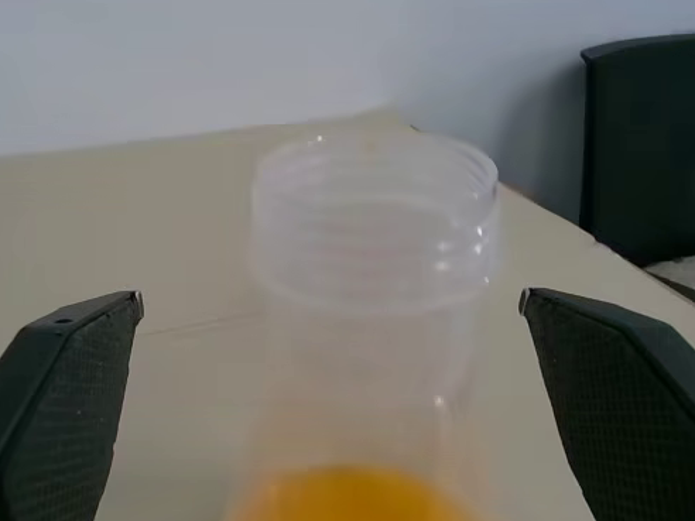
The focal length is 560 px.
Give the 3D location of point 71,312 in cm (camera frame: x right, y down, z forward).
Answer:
(-4.2, 0.8, 8.1)

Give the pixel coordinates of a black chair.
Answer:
[674, 140]

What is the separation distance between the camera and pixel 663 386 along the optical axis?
68 mm

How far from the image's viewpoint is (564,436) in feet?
0.29

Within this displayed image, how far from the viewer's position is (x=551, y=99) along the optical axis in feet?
2.72

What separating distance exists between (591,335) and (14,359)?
78mm

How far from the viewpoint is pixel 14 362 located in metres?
0.06

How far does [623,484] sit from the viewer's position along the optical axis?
0.07 meters

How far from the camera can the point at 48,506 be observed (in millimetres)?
61

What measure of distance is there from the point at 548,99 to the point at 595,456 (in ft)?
2.72

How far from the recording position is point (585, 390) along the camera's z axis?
83 mm

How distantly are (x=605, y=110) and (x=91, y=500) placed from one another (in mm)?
896

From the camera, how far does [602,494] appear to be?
0.08 metres

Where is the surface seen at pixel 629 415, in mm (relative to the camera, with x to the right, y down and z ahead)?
(35, 20, 73)

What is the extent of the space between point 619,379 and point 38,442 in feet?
0.24
